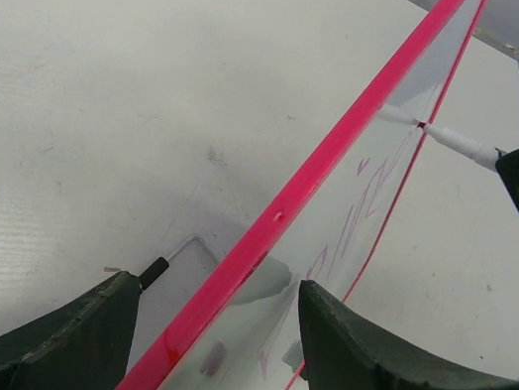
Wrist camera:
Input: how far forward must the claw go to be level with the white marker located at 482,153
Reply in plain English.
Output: In the pointing direction, the distance still to close between the jaws and the white marker located at 482,153 is 3.0 in.
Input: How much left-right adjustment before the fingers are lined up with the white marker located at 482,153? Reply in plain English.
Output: The side-to-side move that centers the gripper on the white marker located at 482,153 is 4.8 in right.
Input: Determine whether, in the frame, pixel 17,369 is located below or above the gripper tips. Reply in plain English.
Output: In the frame, pixel 17,369 is below the gripper tips.
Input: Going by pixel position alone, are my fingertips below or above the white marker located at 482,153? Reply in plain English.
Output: The fingertips appear below the white marker located at 482,153 in the picture.
